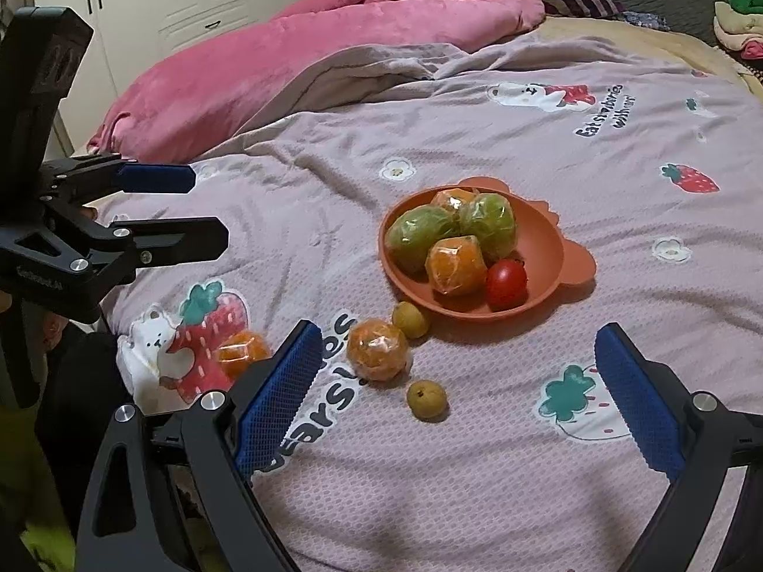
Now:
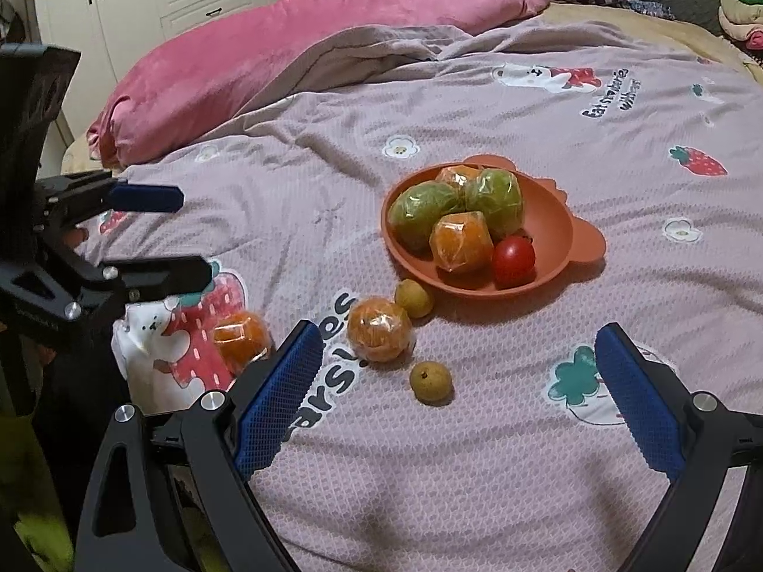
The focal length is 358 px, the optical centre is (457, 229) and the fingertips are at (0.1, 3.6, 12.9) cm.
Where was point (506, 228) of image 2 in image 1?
[499, 252]
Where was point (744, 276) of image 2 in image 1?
[732, 293]
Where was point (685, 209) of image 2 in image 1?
[676, 228]
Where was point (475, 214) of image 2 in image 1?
[469, 238]
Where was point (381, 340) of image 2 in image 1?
[379, 360]
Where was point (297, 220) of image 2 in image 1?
[296, 242]
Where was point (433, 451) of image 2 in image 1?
[429, 465]
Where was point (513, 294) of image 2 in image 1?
[505, 316]
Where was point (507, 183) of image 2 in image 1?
[499, 208]
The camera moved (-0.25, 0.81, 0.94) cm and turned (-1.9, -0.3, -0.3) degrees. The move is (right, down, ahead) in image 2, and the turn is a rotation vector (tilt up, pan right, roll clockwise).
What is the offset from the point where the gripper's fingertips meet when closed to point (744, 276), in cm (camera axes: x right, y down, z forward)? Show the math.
In image 1: (732, 293)
Lens distortion: too large to triangulate
Depth ≈ 20.2 cm
Right of the camera ≈ 21.4 cm
Down from the camera ≈ 3.5 cm
Offset = (right, down, depth) − fingertips = (21.4, 3.5, 20.2) − (0.1, 3.6, 12.9) = (21.3, -0.1, 7.3) cm
Between the fingers? no
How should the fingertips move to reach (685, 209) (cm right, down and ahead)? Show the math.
In image 1: (676, 228)
Lens distortion: too large to triangulate
Depth ≈ 26.2 cm
Right of the camera ≈ 19.6 cm
Down from the camera ≈ -1.7 cm
Offset = (right, down, depth) − fingertips = (19.6, -1.7, 26.2) − (0.1, 3.6, 12.9) = (19.5, -5.3, 13.3) cm
Between the fingers? no
